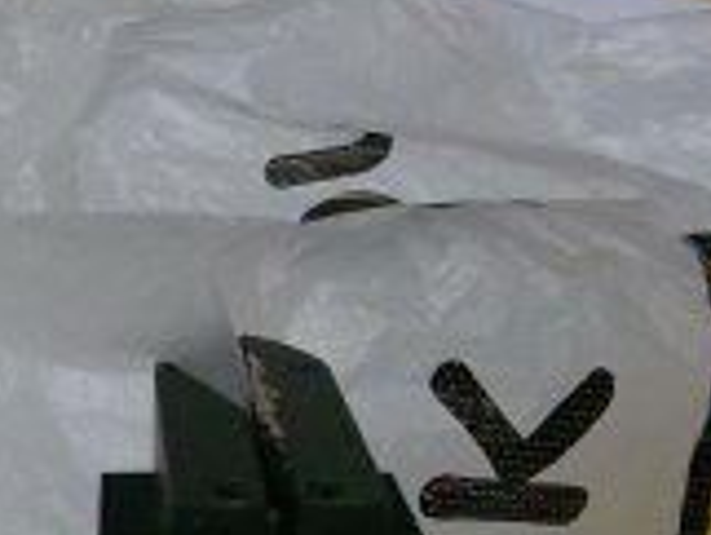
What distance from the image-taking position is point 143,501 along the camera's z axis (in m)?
0.090

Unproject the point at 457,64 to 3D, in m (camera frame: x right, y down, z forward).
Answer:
(0.025, -0.053, 0.270)

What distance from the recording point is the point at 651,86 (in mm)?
285

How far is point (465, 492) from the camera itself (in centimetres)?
13.2

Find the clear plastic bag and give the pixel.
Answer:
[439,311]

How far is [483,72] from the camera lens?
0.274m

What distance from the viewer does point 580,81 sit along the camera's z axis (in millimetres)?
285

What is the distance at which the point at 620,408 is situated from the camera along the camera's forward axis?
0.451ft

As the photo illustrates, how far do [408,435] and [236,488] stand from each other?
0.058 metres

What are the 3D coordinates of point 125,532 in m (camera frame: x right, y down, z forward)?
(-0.021, 0.025, 0.086)

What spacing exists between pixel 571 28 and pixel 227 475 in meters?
0.237

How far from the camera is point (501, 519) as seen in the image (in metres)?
0.131

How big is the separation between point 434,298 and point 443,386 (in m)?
0.015

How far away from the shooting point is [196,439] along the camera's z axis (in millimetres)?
90

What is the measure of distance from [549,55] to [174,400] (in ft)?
0.684
